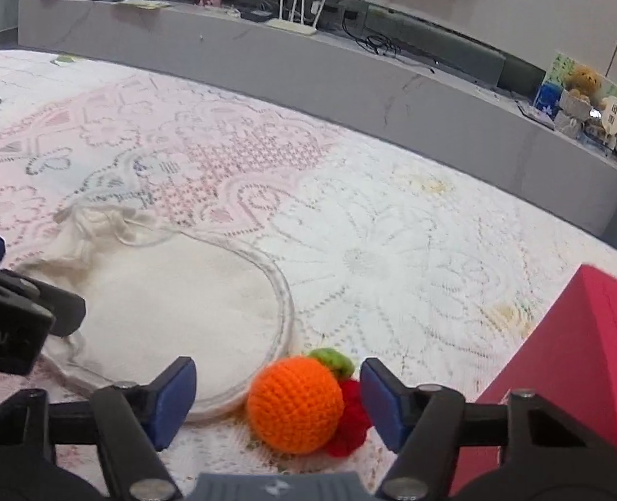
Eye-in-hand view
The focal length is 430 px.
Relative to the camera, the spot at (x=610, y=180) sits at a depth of 52 inches.
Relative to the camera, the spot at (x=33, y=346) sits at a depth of 4 inches.
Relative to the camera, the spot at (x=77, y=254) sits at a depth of 9 inches.
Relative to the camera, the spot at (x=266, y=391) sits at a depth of 7 inches.
